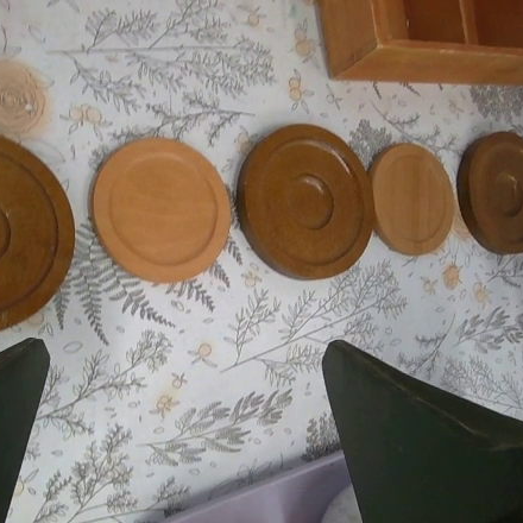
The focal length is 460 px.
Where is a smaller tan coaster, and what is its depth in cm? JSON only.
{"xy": [413, 190], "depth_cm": 36.5}
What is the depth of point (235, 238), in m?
0.309
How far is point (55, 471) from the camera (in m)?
0.260
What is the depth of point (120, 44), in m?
0.284
